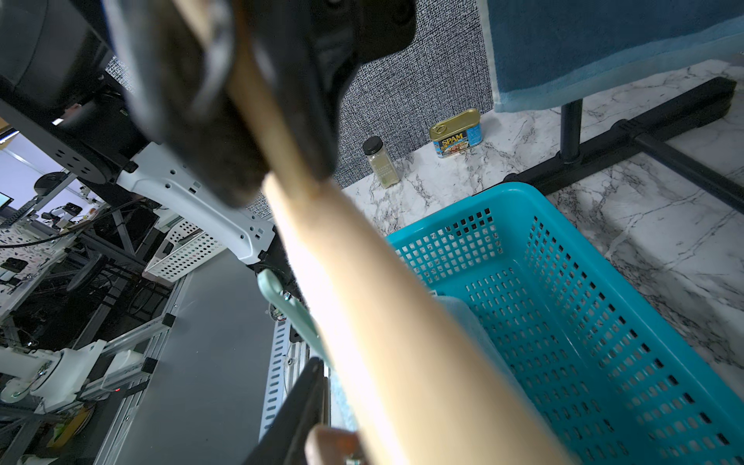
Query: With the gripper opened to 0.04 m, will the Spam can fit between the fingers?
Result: No
